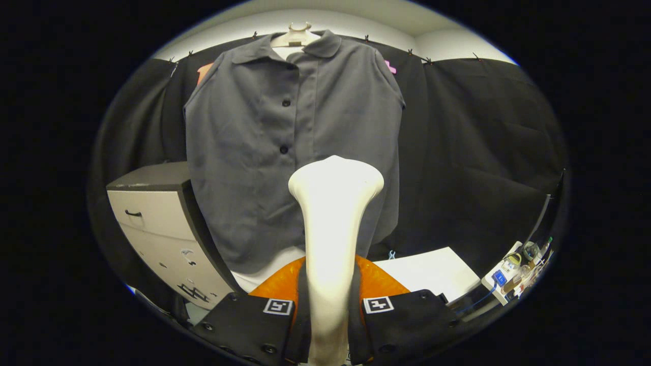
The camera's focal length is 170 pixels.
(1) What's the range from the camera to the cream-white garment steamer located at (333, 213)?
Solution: around 0.131 m
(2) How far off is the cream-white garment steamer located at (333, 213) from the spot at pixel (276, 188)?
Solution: around 0.192 m
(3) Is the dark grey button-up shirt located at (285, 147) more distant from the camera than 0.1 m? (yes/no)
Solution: yes
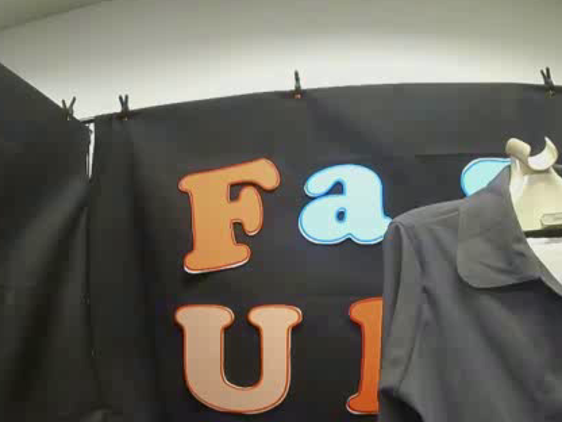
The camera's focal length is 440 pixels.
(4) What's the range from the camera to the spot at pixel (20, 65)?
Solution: around 2.558 m
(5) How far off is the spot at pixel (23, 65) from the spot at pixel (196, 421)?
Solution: around 2.817 m
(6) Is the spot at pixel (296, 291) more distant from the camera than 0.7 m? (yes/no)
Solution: yes
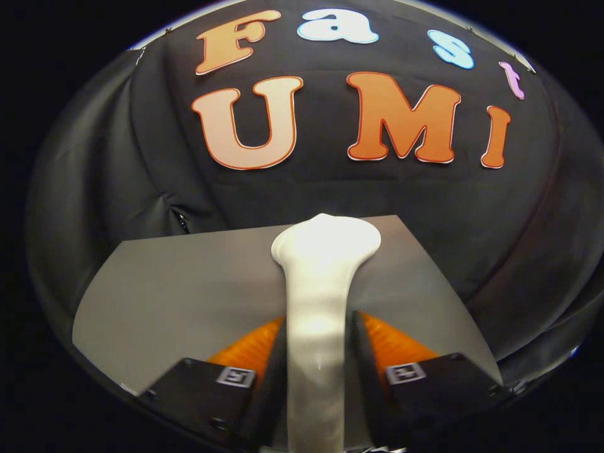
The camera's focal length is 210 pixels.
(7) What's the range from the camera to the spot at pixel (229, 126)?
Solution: around 0.575 m
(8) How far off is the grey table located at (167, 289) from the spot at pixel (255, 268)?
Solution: around 0.117 m
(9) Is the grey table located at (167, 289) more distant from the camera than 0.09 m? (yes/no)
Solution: yes
